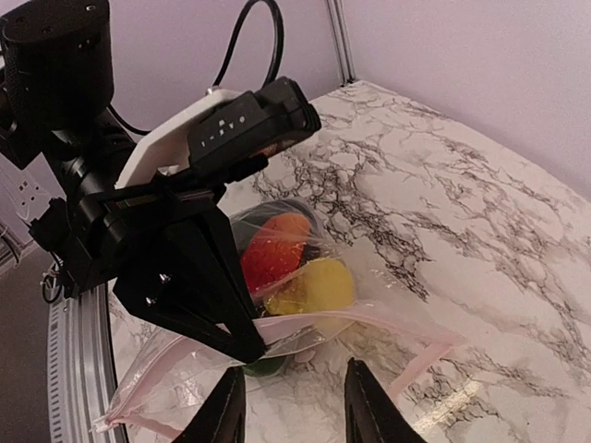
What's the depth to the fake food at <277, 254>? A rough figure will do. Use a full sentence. The fake food at <277, 254> appears at a camera distance of 30 cm.
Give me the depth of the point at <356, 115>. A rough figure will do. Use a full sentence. The point at <356, 115> appears at a camera distance of 63 cm.
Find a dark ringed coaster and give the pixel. I can't see the dark ringed coaster here.
